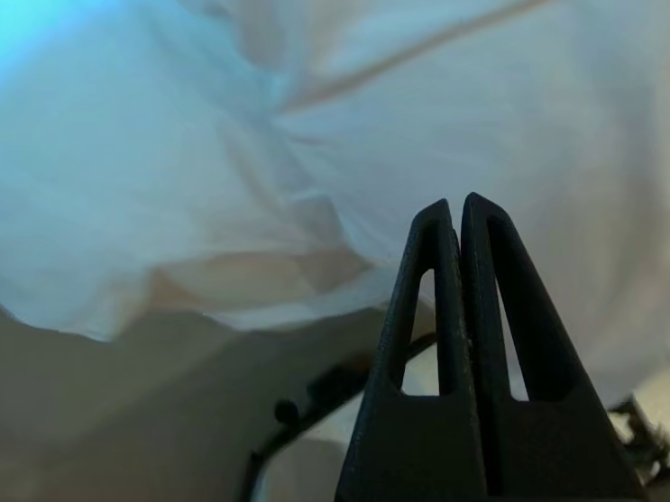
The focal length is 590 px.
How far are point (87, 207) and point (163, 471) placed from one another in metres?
0.62

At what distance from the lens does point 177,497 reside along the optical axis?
0.84 meters

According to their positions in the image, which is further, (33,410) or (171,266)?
(33,410)

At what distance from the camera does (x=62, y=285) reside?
34.0 cm

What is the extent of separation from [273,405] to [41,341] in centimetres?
32.2

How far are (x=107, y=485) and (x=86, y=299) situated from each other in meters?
0.58

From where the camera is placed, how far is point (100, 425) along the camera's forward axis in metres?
0.83

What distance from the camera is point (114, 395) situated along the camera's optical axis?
837 mm

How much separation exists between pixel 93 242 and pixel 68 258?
1.7cm

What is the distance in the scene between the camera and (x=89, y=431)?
824 millimetres

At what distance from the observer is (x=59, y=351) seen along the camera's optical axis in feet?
2.72

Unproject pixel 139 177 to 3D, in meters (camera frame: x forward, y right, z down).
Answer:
(0.317, -0.100, -0.038)

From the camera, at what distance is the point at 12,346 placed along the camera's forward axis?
81.7cm

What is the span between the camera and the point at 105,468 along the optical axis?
0.82 meters

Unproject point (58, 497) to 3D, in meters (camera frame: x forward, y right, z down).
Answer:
(0.806, -0.354, 0.319)

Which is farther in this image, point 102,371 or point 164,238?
point 102,371
